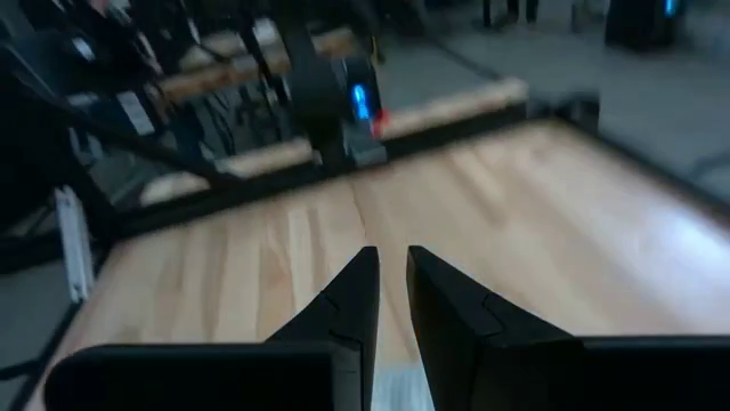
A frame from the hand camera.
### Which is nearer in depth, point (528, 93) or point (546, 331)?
Point (546, 331).

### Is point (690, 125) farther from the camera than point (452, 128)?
Yes.

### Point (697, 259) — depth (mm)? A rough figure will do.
344 mm.

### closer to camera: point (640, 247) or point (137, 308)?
Point (640, 247).

